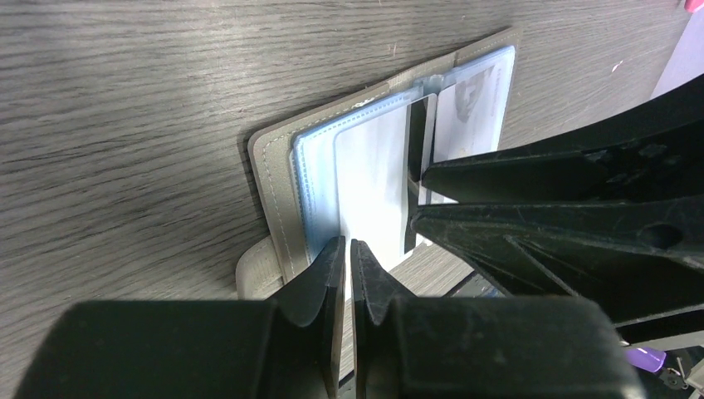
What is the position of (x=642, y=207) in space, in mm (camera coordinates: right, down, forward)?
(90, 2, 110)

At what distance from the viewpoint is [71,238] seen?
87mm

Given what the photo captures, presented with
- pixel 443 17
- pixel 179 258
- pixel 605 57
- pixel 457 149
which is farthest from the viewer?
pixel 605 57

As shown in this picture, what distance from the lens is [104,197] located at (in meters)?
0.088

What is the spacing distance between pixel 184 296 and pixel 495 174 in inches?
5.05

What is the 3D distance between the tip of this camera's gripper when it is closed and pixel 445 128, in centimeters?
7.1

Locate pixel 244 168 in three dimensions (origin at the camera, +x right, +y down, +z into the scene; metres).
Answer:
(-0.033, -0.010, 0.111)

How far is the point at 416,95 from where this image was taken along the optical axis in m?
0.143

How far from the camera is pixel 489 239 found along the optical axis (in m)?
0.137

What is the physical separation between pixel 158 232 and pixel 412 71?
10.7 cm

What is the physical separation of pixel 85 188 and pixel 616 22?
0.381 meters

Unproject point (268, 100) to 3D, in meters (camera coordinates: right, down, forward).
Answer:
(-0.025, -0.030, 0.107)

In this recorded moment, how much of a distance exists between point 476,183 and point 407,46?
0.215 ft

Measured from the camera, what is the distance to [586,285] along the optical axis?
0.136 metres

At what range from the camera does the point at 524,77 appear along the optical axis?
219 mm

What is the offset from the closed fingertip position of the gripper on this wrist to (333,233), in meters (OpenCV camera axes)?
(-0.004, -0.005, -0.006)

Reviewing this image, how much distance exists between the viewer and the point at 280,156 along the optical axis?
11.4cm

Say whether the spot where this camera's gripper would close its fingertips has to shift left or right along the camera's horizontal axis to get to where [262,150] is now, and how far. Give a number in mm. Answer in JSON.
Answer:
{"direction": "left", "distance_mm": 24}

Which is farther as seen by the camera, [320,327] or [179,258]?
[179,258]

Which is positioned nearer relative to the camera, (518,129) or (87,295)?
(87,295)

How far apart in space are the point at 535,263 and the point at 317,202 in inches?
3.36

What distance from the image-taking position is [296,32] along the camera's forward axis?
0.104 meters

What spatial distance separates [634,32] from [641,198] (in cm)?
30.6

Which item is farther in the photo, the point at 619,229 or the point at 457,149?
the point at 457,149

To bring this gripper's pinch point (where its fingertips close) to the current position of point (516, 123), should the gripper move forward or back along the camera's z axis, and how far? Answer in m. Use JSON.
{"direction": "forward", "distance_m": 0.092}

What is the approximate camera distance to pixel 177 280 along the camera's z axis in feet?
0.368

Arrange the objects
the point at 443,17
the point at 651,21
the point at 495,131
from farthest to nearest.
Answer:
the point at 651,21 → the point at 495,131 → the point at 443,17
